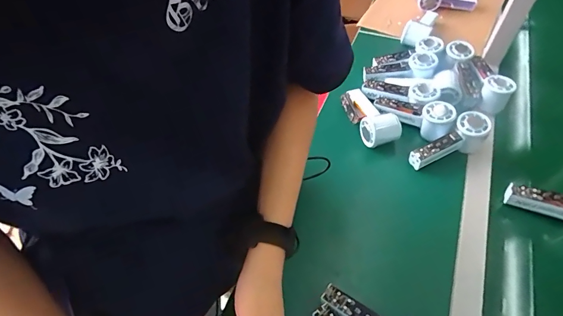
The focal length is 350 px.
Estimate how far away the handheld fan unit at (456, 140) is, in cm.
64.9
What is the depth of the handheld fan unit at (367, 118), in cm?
69.3
